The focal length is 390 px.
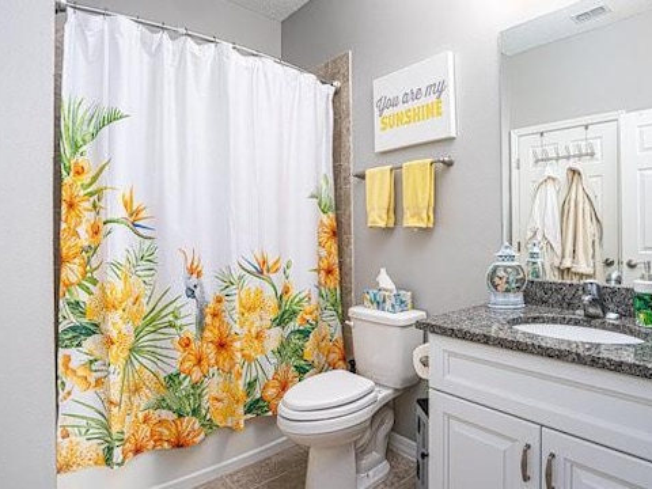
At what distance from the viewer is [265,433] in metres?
2.11

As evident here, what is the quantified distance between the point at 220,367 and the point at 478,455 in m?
1.20

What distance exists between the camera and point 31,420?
1.02 m

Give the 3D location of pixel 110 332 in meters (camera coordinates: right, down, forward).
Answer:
(-0.82, 0.34, 1.62)

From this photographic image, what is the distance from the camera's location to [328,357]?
7.32ft

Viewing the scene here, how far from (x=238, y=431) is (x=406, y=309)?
3.33 ft

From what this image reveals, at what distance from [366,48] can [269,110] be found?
0.66 meters

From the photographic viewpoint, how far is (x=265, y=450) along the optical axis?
6.88 ft

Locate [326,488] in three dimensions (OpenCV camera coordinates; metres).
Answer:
(0.01, 1.00, 1.62)

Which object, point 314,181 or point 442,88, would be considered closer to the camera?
point 442,88

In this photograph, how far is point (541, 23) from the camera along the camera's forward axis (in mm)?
1429

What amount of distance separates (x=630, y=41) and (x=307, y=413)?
175 cm

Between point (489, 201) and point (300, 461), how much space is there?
63.0 inches

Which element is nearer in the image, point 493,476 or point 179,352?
point 493,476

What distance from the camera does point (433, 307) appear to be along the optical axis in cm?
186

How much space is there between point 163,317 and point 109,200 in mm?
526

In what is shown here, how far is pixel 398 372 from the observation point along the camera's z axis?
70.6 inches

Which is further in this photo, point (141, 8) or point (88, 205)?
point (141, 8)

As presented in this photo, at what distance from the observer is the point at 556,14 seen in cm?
139

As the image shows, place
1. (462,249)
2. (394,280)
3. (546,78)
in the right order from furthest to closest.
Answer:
1. (394,280)
2. (462,249)
3. (546,78)

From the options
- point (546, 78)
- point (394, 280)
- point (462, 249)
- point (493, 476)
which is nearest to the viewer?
point (493, 476)

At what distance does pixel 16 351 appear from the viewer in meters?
1.00

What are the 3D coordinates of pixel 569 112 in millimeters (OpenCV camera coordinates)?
(916, -497, 1392)
